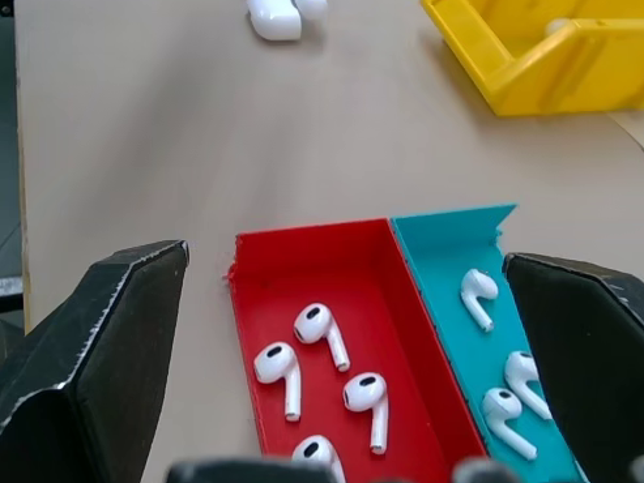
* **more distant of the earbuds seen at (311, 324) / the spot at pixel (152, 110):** spot at pixel (152, 110)
